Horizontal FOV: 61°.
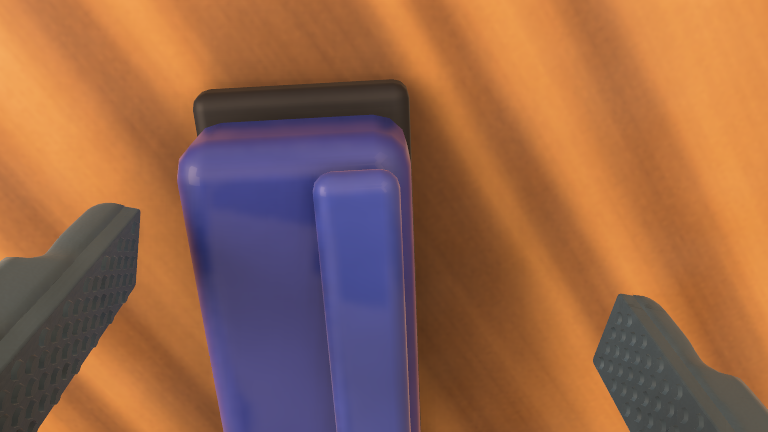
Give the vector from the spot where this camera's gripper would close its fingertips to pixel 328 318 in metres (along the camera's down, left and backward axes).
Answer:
(0.006, 0.011, 0.009)

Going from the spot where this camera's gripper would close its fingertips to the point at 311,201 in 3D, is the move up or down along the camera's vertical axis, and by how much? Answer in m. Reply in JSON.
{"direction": "up", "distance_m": 0.020}

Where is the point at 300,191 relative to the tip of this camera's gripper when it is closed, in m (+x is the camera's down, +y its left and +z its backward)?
(-0.022, 0.017, 0.014)

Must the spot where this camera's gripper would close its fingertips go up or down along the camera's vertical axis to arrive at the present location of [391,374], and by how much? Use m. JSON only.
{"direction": "down", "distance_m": 0.019}

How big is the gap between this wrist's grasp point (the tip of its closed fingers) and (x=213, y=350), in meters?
0.043

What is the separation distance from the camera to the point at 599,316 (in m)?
0.201

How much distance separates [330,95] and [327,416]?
0.261 feet

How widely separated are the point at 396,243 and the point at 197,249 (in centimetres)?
4.5

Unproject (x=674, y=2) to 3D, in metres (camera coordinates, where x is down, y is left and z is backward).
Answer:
(-0.054, -0.074, -0.165)

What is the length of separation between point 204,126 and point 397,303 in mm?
67

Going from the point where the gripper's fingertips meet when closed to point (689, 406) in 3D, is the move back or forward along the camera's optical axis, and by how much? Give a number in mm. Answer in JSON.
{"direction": "back", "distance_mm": 33}

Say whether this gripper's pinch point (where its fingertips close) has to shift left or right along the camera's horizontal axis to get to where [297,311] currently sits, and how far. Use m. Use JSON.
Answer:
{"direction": "left", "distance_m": 0.019}

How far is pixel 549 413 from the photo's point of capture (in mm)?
215

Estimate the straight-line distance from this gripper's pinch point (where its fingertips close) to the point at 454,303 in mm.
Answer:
52

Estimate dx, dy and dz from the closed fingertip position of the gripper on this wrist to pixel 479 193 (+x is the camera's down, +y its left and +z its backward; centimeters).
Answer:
(-2.3, -2.8, -3.3)

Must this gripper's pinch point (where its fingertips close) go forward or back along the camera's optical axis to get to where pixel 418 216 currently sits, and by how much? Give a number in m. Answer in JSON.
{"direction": "forward", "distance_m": 0.035}

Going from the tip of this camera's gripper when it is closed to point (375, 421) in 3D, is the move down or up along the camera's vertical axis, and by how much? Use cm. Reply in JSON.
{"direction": "down", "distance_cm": 3.1}

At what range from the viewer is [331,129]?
0.144 m

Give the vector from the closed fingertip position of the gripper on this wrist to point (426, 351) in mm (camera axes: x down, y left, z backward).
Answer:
(26, -14, -53)

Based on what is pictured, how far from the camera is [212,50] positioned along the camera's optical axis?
167 mm
